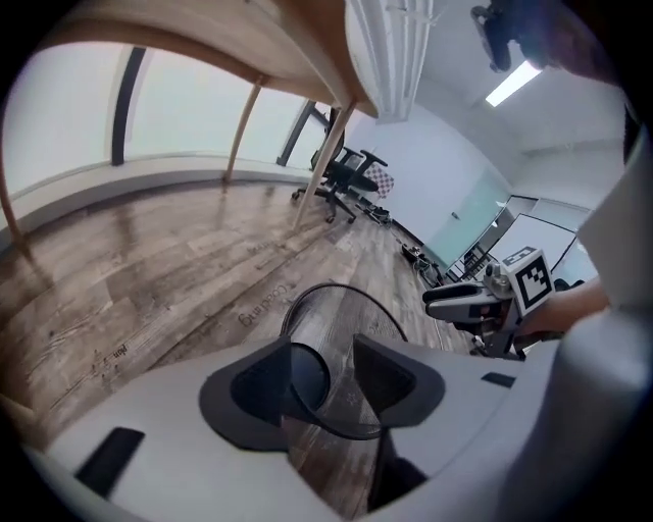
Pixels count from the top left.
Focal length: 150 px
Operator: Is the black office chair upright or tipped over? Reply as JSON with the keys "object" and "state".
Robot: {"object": "black office chair", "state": "upright"}
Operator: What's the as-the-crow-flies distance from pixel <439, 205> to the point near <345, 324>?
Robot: about 332.2 centimeters
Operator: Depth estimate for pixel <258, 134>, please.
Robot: about 116.3 centimeters
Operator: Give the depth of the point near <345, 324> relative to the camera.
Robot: about 55.7 centimeters
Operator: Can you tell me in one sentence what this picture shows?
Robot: A fisheye view from a gripper shows a round black-rimmed object near its jaws, a wood-look floor, the underside of a wooden table, a black office chair and a hand holding another device with a black-and-white marker.
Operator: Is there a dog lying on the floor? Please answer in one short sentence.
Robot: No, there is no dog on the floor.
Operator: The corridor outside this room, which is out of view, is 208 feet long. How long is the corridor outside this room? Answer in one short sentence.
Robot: The corridor is 208 feet long.
